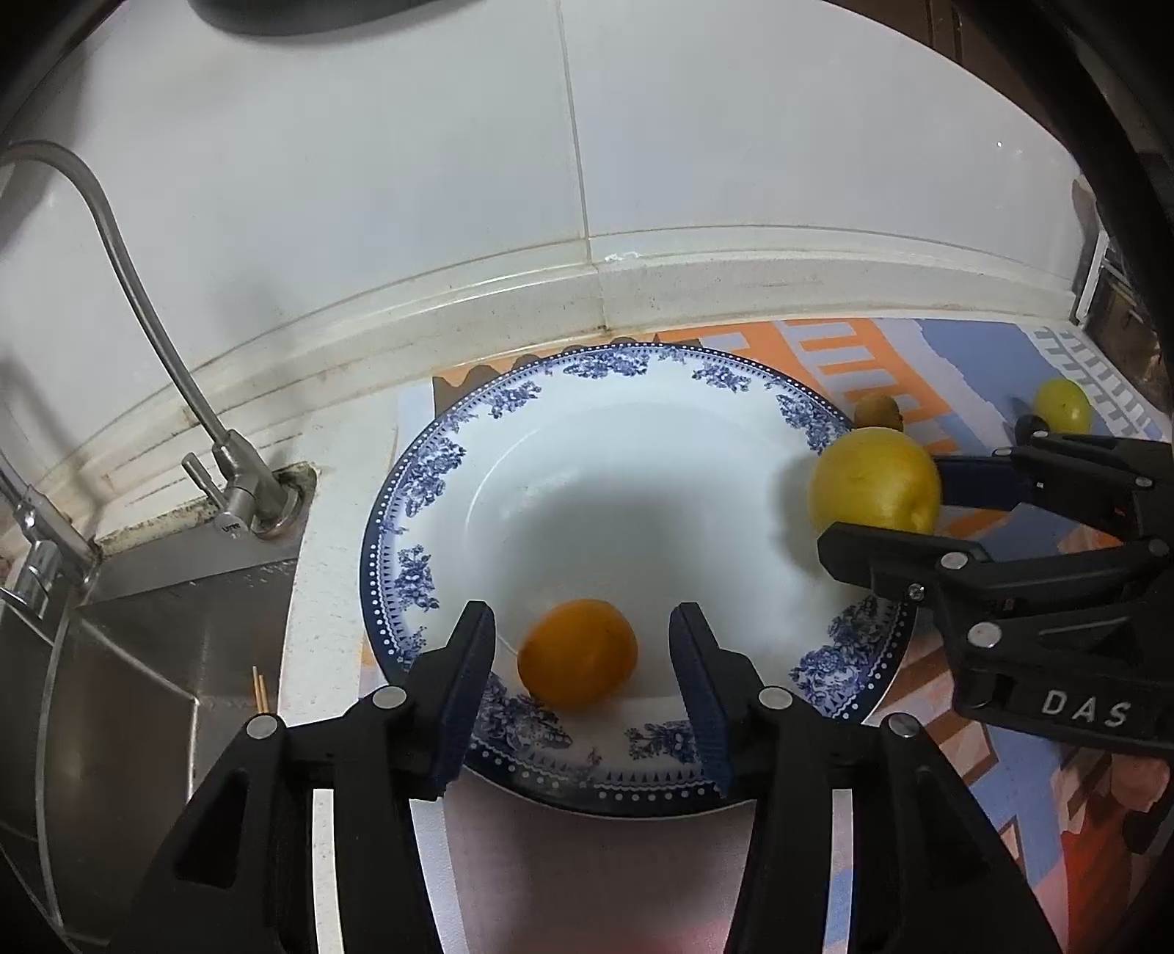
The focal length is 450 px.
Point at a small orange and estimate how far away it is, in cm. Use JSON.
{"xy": [578, 654], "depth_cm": 11.6}
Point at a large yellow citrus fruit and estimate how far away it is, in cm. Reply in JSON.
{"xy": [875, 490], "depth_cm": 11.4}
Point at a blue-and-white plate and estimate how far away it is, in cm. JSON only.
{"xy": [441, 470], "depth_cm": 19.5}
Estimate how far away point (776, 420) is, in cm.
19.6
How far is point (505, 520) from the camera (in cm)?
18.0
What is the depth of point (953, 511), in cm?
15.9
